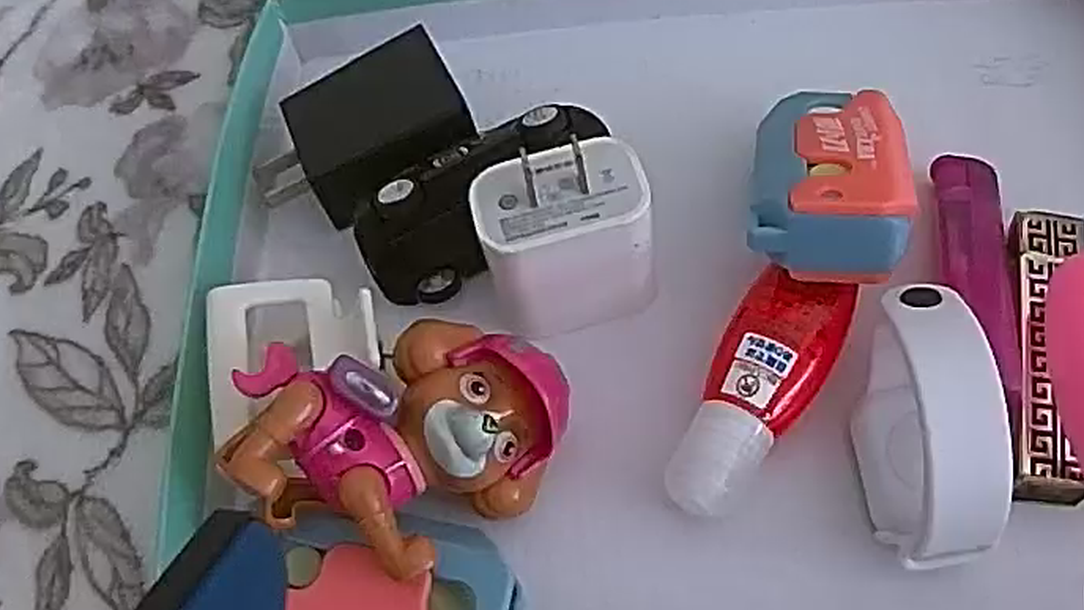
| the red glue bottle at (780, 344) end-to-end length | 63 mm. |
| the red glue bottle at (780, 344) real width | 24 mm. |
